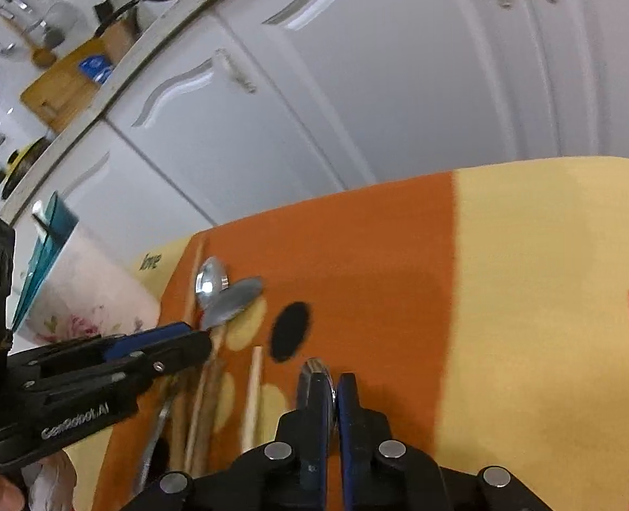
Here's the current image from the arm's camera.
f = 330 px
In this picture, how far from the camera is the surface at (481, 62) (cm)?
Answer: 39.3 cm.
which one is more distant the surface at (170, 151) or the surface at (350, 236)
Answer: The surface at (170, 151).
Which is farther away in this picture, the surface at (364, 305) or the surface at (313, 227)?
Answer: The surface at (313, 227).
